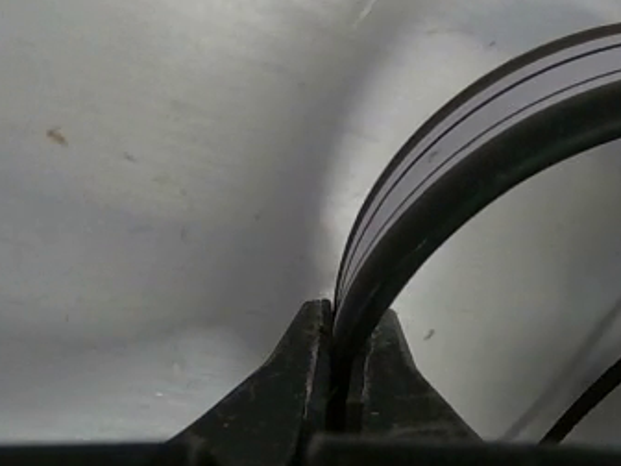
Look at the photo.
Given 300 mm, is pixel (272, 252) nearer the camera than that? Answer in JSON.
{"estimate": true}
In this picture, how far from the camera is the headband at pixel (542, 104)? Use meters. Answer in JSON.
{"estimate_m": 0.096}
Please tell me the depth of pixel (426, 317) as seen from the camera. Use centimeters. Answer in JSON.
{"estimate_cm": 17.5}
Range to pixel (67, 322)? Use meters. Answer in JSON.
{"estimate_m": 0.147}
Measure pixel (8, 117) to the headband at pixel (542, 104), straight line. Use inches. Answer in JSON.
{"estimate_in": 3.5}
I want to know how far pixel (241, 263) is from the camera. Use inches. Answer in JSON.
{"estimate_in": 6.1}
